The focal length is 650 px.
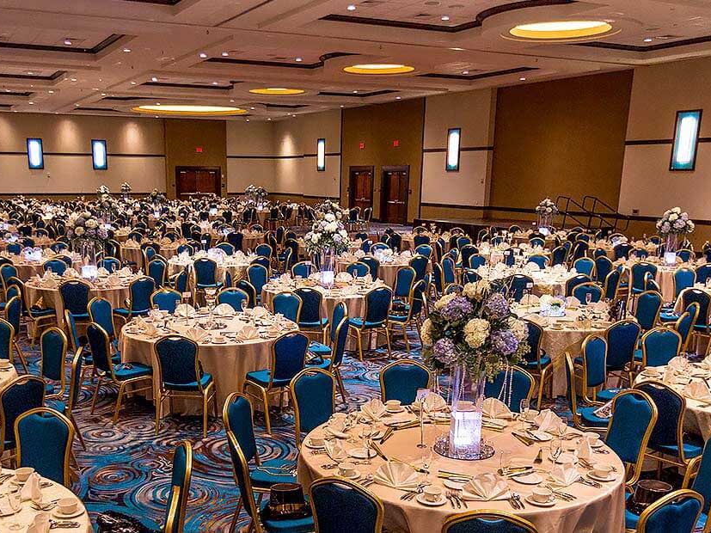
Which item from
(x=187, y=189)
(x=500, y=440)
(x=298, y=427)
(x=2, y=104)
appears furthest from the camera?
(x=187, y=189)

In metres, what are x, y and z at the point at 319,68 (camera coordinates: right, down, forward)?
(-0.91, -4.85, 15.93)

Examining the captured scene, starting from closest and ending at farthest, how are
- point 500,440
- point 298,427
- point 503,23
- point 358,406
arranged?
1. point 500,440
2. point 298,427
3. point 358,406
4. point 503,23

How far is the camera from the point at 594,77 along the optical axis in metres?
17.8

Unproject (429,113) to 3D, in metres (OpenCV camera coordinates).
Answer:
(2.43, -5.17, 22.31)

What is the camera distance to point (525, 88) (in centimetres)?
1939

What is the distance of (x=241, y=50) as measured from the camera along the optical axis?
13064mm

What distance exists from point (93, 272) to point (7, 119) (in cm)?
2275

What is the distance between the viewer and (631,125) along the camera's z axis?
1667 centimetres

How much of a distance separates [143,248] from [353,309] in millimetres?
5834

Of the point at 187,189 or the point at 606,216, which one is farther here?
the point at 187,189

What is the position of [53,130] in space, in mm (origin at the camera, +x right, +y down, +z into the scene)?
(-13538, -6116, 28007)

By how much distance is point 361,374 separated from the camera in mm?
7670

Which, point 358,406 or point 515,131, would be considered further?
point 515,131

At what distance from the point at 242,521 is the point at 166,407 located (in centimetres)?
201

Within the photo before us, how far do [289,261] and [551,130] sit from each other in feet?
32.1

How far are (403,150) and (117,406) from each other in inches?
754

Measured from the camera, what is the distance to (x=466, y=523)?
269 centimetres

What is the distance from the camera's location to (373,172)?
25.4 meters

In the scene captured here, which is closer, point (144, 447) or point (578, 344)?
point (144, 447)

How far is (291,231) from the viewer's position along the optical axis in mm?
16325

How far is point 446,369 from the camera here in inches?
140

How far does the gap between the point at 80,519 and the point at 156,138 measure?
29.6 metres
